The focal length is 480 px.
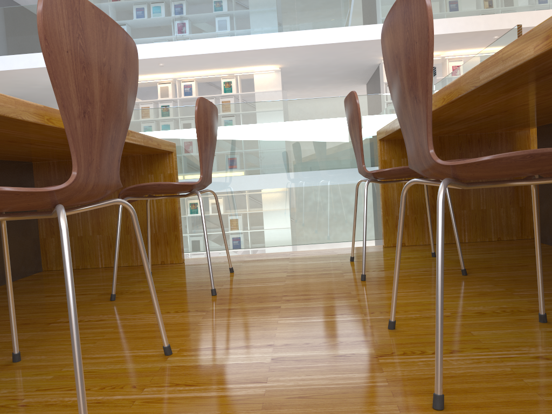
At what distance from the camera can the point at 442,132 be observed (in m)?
2.24

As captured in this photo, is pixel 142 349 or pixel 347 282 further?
pixel 347 282

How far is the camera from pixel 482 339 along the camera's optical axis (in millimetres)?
1063

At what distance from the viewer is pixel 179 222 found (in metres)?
2.39

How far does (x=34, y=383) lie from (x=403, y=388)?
0.73m

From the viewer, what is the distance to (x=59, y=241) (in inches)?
95.5

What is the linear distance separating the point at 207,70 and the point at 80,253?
629cm

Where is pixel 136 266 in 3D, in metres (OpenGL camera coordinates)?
(-0.71, -0.30, -2.41)

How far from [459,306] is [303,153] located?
1359mm

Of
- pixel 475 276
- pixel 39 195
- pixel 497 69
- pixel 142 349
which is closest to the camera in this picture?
pixel 39 195

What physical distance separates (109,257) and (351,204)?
1.28 meters

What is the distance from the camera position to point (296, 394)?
85 cm

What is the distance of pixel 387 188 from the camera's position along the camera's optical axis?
2471mm

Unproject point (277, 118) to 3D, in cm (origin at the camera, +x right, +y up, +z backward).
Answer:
(1, 46, -250)

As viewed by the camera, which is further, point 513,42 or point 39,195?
point 513,42

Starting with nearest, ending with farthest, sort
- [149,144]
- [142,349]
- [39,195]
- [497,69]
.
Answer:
[39,195], [497,69], [142,349], [149,144]

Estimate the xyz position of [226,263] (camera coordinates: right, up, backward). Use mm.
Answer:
(-239, -273, -2314)

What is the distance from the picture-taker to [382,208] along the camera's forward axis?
2.48 m

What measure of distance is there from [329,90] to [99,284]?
9.42m

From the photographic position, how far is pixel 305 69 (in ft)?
28.0

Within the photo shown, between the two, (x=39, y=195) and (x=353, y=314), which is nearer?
(x=39, y=195)

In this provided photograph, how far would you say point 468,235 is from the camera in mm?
2460

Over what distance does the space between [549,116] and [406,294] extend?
93 cm
